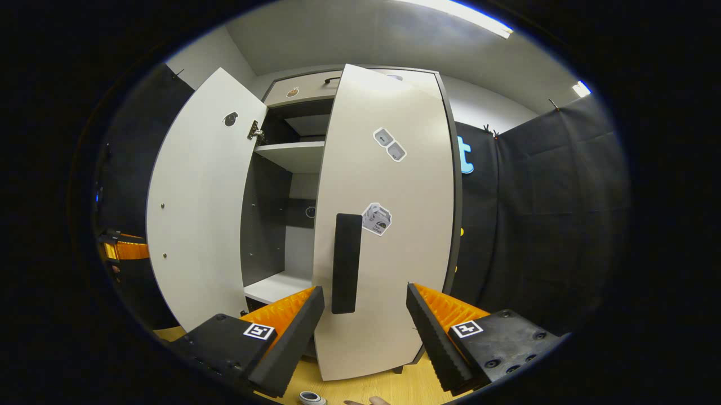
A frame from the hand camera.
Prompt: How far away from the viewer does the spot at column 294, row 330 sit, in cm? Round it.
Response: 7

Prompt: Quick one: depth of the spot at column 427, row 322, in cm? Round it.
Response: 8

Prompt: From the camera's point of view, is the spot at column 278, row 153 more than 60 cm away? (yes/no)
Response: no

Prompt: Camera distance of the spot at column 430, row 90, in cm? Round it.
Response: 34

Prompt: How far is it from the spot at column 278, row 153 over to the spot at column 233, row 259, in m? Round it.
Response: 0.34

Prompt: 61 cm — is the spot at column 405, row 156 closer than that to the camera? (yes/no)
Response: yes

